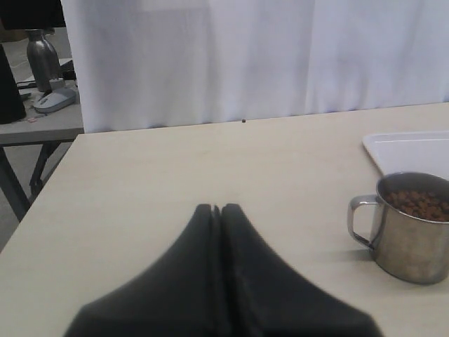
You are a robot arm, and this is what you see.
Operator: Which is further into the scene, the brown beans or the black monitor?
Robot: black monitor
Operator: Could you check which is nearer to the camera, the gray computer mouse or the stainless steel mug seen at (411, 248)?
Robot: stainless steel mug
